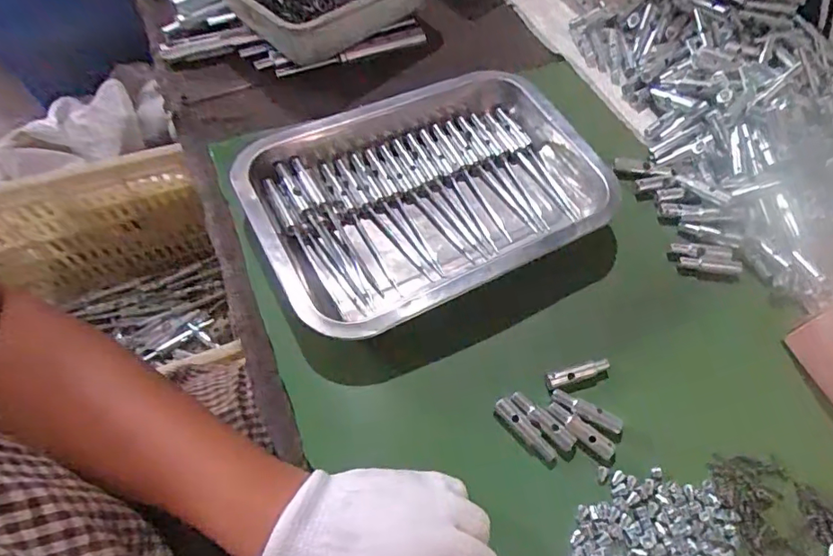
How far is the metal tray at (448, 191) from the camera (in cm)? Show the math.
Opposite edges: (270, 268), (572, 125)
Real size ~ 25.8 cm
Apparent size = sqrt((572 - 270)**2 + (268 - 125)**2) = 334 px
Focal length ~ 520 px
Depth = focal length * real size / apparent size = 520 * 25.8 / 334 = 40.2 cm
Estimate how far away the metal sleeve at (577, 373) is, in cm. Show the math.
Opposite edges: (546, 385), (609, 368)
Real size ~ 4.6 cm
Apparent size = sqrt((609 - 546)**2 + (385 - 368)**2) = 65 px
Depth = focal length * real size / apparent size = 520 * 4.6 / 65 = 36.8 cm
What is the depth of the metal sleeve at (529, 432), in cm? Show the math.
Opposite edges: (496, 401), (556, 464)
Real size ~ 5.7 cm
Apparent size = sqrt((556 - 496)**2 + (464 - 401)**2) = 87 px
Depth = focal length * real size / apparent size = 520 * 5.7 / 87 = 34.1 cm
